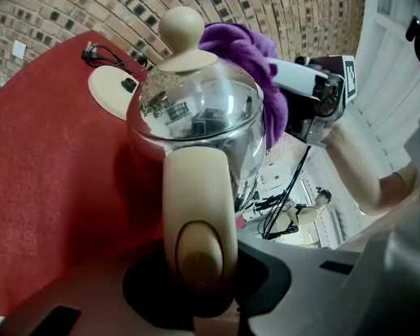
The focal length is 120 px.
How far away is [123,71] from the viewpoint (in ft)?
0.69

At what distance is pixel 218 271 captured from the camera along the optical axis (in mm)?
62

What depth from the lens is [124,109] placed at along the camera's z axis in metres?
0.19

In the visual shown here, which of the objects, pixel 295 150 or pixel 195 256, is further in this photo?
pixel 295 150

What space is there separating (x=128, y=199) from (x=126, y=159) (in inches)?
2.62

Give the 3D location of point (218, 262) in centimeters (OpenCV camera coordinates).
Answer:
(0.5, 5.7, 6.3)

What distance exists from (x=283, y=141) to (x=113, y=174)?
2323 mm

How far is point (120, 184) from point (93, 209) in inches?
2.04

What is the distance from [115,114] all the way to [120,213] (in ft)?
0.57

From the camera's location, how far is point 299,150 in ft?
8.78

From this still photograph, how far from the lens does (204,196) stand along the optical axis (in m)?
0.07

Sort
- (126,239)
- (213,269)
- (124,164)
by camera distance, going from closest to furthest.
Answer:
(213,269) < (126,239) < (124,164)

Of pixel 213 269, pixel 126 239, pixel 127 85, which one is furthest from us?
pixel 127 85

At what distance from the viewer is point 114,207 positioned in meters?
0.12

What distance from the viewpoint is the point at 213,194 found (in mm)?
74

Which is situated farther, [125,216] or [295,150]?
[295,150]

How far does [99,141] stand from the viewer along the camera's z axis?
0.451 feet

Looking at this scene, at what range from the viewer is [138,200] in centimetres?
15.7

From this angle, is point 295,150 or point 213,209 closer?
point 213,209

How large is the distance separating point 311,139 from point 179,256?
0.21m

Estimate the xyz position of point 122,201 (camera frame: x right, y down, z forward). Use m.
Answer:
(-0.114, 0.045, 0.136)

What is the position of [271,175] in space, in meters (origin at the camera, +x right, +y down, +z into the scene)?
(0.894, 0.106, 1.682)
